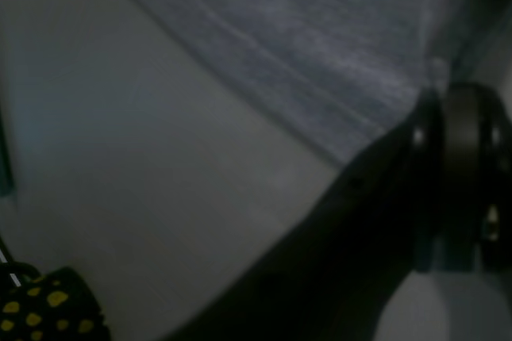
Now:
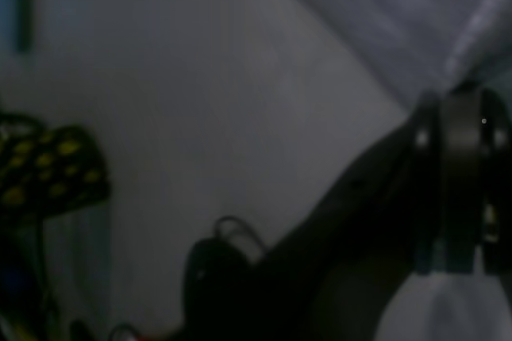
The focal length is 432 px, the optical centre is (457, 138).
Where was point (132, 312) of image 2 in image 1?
out of view
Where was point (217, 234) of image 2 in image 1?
out of view
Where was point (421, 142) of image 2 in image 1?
on the gripper
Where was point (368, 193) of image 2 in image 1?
on the gripper
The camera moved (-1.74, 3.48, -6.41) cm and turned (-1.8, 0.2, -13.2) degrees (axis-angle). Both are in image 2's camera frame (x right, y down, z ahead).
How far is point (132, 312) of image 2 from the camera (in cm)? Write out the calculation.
Same point in image 1: out of view, so can't triangulate
Depth by eye ≈ 52.6 cm
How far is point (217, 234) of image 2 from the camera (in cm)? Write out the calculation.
Same point in image 1: out of view, so can't triangulate
Depth by eye ≈ 34.0 cm
